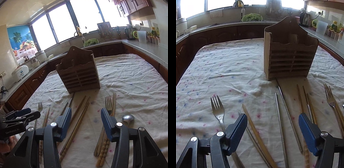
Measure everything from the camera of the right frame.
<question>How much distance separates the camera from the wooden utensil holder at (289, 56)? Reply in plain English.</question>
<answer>From the viewpoint of this photo, the wooden utensil holder at (289, 56) is 25.2 cm away.</answer>
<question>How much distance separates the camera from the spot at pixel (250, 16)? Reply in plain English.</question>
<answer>From the viewpoint of this photo, the spot at pixel (250, 16) is 124.4 cm away.</answer>
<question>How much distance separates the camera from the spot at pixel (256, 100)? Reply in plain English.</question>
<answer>From the viewpoint of this photo, the spot at pixel (256, 100) is 23.6 cm away.</answer>
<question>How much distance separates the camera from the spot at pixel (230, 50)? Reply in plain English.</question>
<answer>From the viewpoint of this photo, the spot at pixel (230, 50) is 46.9 cm away.</answer>
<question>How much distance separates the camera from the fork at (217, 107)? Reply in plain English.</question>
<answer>From the viewpoint of this photo, the fork at (217, 107) is 21.6 cm away.</answer>
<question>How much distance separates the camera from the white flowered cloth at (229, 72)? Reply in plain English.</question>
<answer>From the viewpoint of this photo, the white flowered cloth at (229, 72) is 32.4 cm away.</answer>
